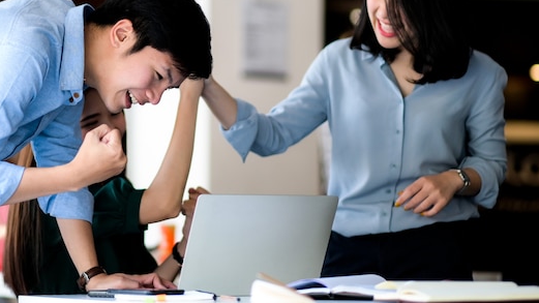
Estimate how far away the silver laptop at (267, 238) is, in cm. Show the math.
Edge pixels: (186, 244), (327, 246)
Actual size: about 23.9 cm
Apparent size = sqrt((327 - 186)^2 + (246 - 244)^2) = 141 px
Focal length: about 1650 px
Depth = focal length * actual size / apparent size = 1650 * 23.9 / 141 = 279.7 cm
